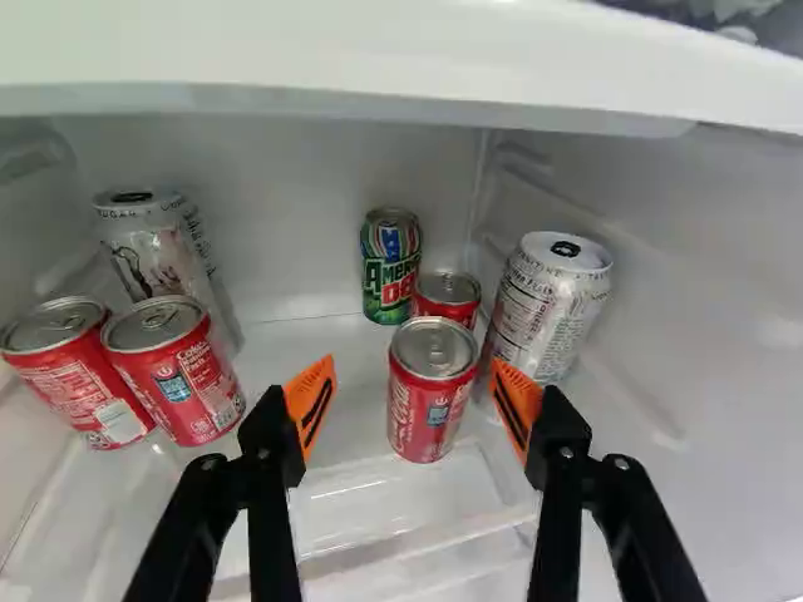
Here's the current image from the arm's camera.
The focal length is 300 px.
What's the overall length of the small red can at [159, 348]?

Approximately 4.3 inches

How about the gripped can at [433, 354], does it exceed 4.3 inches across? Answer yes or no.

No

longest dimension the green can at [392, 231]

Approximately 5.0 inches

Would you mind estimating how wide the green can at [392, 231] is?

Approximately 2.2 inches

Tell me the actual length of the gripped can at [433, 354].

Approximately 4.3 inches

